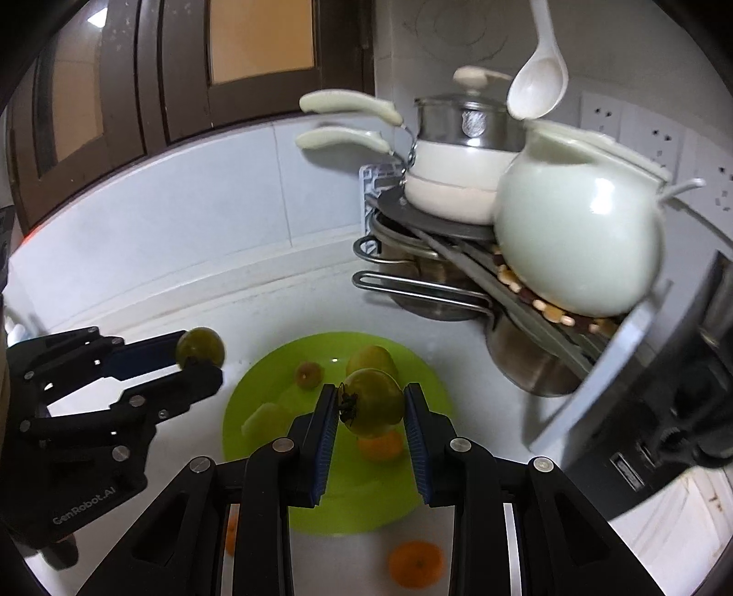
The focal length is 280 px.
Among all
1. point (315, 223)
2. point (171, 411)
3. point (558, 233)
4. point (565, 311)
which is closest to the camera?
point (171, 411)

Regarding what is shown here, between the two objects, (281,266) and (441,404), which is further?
(281,266)

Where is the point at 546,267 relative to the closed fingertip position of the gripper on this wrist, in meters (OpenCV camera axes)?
(0.118, -0.069, 0.034)

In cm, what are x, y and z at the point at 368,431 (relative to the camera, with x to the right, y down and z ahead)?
(-0.1, 4.6, 10.6)

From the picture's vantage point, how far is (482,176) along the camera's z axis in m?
0.25

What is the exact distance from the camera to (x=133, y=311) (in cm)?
36.1

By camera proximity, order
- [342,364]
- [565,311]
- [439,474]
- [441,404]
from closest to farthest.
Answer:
[439,474] < [565,311] < [441,404] < [342,364]

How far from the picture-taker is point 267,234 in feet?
1.36

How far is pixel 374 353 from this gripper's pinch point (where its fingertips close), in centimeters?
13.3

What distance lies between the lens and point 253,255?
0.42 meters

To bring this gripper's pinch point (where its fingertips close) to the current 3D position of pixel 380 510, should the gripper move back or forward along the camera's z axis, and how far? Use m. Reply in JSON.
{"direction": "forward", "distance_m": 0.053}

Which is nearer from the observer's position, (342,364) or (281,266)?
(342,364)

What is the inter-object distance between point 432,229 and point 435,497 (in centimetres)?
26.0

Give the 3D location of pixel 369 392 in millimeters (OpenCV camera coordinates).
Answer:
(-1, 30, 106)

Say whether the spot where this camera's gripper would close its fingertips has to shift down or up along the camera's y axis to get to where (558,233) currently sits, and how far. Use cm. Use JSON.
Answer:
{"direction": "up", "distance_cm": 8.8}

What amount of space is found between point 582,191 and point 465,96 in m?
0.21

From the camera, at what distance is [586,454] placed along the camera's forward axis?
0.17m

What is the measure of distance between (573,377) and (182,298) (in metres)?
0.56

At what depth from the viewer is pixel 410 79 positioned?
320 millimetres

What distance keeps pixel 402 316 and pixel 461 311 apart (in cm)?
8.0

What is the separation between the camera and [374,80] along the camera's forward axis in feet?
1.20

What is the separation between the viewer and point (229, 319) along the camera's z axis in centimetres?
38.1

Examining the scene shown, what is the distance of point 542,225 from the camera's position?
152 millimetres

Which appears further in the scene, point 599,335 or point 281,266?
point 281,266

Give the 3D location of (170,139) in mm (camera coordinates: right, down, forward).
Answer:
(-319, -280, 297)

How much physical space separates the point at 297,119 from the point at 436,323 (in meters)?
0.37

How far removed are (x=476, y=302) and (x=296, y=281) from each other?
0.933 feet
